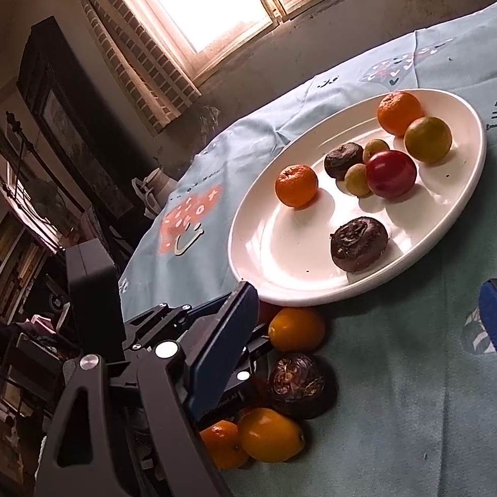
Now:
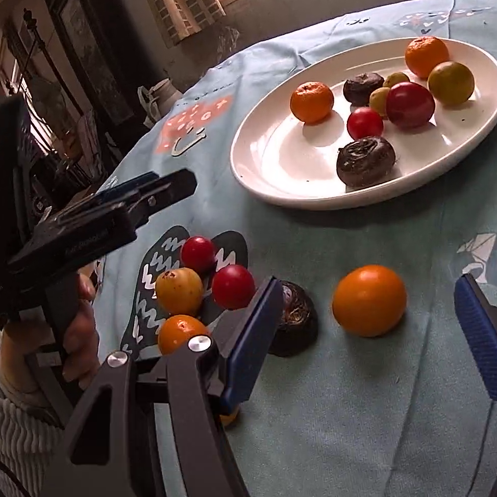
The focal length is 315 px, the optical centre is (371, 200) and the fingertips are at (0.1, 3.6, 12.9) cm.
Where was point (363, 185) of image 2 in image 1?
[360, 270]
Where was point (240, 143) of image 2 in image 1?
[235, 243]
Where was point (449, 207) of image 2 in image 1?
[450, 277]
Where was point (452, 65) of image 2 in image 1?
[424, 121]
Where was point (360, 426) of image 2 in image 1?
out of view
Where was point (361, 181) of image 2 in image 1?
[357, 266]
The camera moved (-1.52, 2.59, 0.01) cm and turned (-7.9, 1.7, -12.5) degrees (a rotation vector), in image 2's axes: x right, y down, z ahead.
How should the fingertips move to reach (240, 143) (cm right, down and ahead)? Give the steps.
In image 1: (235, 243)
Lens distortion: too large to triangulate
Depth ≈ 27.9 cm
Right of the camera ≈ -12.5 cm
Down from the camera ≈ -5.4 cm
From the fingertips = (right, down, depth) - fingertips = (-12.5, -5.4, 27.9) - (0.1, 3.6, 12.9) = (-12.6, -9.0, 15.0) cm
If I closed now, would that point be between the fingertips? no
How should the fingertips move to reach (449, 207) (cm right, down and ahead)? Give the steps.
In image 1: (450, 277)
Lens distortion: too large to triangulate
Depth ≈ 19.3 cm
Right of the camera = (x - centre x) · depth / focal length = (449 - 371) · 19.3 / 315 = 4.8 cm
Down from the camera = (y - centre y) · depth / focal length = (207 - 200) · 19.3 / 315 = 0.4 cm
From the fingertips = (right, down, depth) - fingertips = (4.8, 0.4, 19.3) - (0.1, 3.6, 12.9) = (4.7, -3.2, 6.4) cm
If I closed now, would that point be between the fingertips? no
